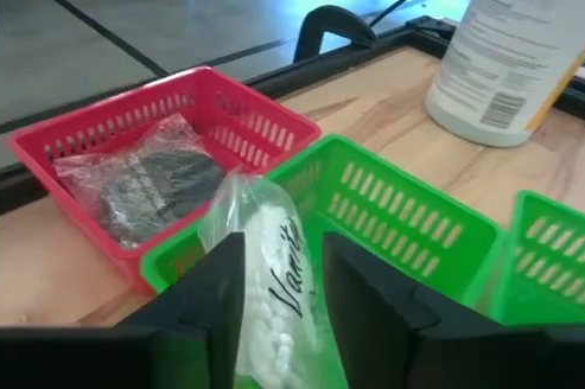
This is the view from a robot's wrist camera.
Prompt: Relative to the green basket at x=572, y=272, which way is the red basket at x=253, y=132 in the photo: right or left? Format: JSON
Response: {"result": "left"}

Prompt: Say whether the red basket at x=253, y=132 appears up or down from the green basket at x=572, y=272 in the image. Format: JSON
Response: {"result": "up"}

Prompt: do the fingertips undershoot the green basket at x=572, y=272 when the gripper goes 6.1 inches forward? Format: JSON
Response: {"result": false}

